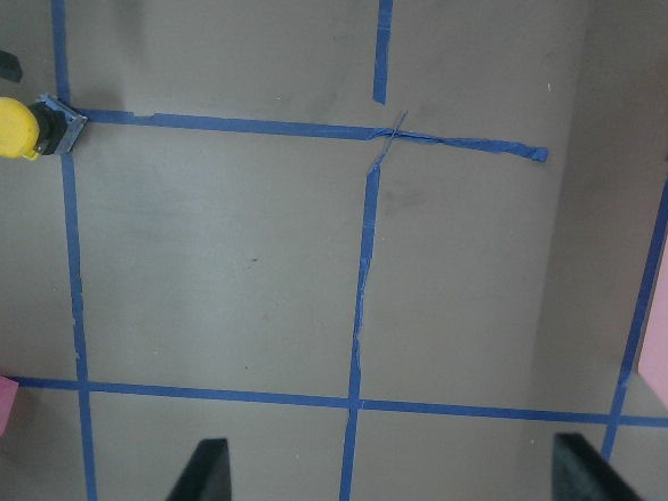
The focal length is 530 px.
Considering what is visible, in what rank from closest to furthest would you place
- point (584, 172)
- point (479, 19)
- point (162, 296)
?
point (479, 19) < point (584, 172) < point (162, 296)

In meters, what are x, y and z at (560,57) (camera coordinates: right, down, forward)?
(0.169, -0.144, 0.393)

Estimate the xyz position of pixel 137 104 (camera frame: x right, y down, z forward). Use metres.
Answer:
(-0.151, -0.112, 0.413)

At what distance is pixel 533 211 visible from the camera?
0.42 m

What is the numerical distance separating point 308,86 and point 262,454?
1.080 ft

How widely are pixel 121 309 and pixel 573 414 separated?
1.341 ft

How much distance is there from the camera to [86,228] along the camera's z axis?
0.44 m

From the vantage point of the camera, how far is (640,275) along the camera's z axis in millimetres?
434

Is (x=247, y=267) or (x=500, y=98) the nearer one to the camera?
(x=500, y=98)

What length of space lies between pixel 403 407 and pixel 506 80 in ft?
0.94

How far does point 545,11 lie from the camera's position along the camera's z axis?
385 millimetres

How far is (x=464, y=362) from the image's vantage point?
459mm

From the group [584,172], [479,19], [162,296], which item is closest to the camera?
[479,19]

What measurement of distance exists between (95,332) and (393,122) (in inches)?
12.18

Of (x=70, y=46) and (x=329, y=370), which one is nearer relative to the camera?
(x=70, y=46)

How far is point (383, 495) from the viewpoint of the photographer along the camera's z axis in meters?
0.50

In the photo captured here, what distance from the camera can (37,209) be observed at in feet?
1.44

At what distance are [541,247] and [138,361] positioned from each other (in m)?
0.36

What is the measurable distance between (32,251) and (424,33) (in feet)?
1.18

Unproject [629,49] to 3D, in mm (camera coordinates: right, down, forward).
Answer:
(220, -150, 390)

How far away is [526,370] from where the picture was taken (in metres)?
0.46

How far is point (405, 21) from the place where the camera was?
0.39m

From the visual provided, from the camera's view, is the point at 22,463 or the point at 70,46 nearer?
the point at 70,46
